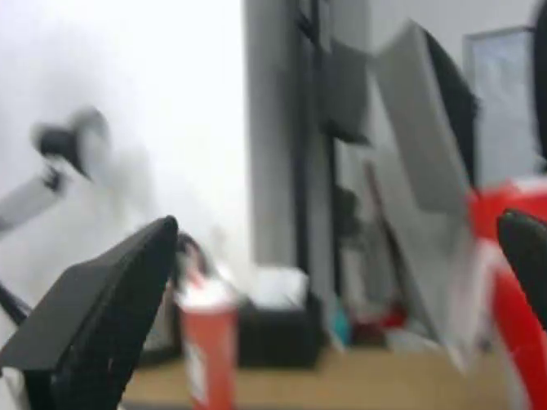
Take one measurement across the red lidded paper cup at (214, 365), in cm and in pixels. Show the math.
Actual span ≈ 7.2 cm
Edge pixels: (187, 365), (236, 365)
Span in the image = 236 - 187 = 49 px
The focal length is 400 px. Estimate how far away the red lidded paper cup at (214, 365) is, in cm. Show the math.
Depth = focal length × actual span / span in the image = 400 × 7.2 / 49 = 58.8 cm
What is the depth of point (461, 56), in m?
3.032
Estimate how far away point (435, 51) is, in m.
1.712
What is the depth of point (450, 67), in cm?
178.9
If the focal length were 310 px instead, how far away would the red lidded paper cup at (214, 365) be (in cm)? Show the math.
Depth = focal length × actual span / span in the image = 310 × 7.2 / 49 = 45.6 cm
